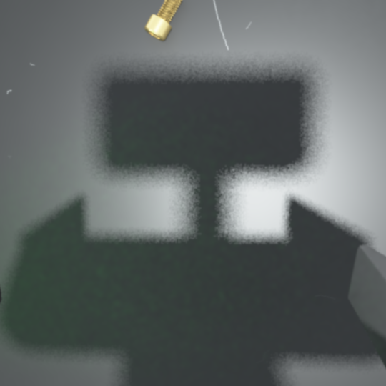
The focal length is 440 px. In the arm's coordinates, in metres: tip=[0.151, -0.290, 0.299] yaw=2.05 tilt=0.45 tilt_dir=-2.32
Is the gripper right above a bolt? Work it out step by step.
Bolt: at (162, 20)
Where the gripper would land: (218, 209)
Error right in the image ≈ -0.042 m
Error up in the image ≈ 0.146 m
Image right, in the arm's axes = (cos(yaw), sin(yaw)) = (cos(2.05), sin(2.05)) = (-0.461, 0.887)
Image up, in the arm's axes = (-sin(yaw), cos(yaw)) = (-0.887, -0.461)
Move = error right * image right + error up * image up = -0.042 * (-0.461, 0.887) + 0.146 * (-0.887, -0.461) = (-0.110, -0.105) m
Target = tip + move = (0.151, -0.290) + (-0.110, -0.105) = (0.041, -0.395) m
Length of the move = sqrt((-0.110)^2 + (-0.105)^2) = 0.152 m
Lined up (within 0.02 m)? 0.152 >= 0.02, so no
